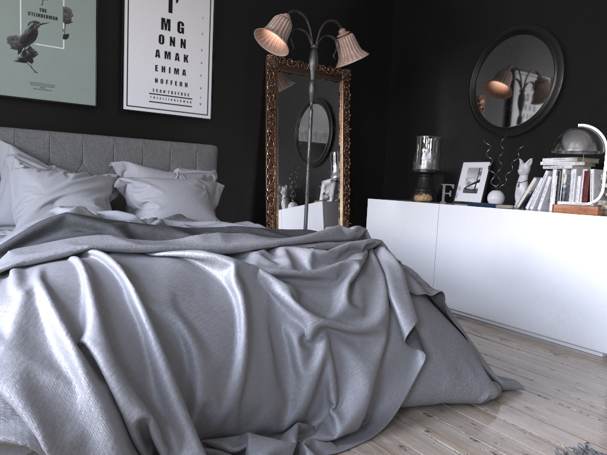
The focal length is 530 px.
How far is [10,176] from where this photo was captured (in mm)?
3558

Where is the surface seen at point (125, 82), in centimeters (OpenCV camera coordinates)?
(-144, -126, 426)

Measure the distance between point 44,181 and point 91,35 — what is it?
1.34 metres

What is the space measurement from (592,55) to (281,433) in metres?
3.62

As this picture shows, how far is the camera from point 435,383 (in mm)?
2351

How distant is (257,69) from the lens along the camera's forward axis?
4926 mm

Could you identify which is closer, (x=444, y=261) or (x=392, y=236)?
(x=444, y=261)

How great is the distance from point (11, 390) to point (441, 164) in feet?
14.6

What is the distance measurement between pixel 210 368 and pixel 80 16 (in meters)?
3.38

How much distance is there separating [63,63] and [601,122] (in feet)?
13.3

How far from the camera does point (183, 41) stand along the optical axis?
448 cm

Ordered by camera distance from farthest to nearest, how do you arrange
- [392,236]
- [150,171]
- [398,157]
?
1. [398,157]
2. [392,236]
3. [150,171]

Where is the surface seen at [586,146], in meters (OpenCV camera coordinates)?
(1.79, -0.58, 3.32)

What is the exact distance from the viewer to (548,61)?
4187 mm

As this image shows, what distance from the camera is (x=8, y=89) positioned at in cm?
383

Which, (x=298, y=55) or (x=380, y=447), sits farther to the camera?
(x=298, y=55)

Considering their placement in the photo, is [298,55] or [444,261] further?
[298,55]

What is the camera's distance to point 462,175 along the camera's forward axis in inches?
193

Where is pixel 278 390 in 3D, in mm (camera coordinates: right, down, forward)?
(-94, 582, 2003)

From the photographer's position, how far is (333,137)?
17.6 ft

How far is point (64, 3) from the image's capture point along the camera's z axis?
3965 millimetres

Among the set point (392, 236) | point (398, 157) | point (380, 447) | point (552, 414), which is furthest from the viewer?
point (398, 157)

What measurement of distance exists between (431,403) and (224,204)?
3.05 m
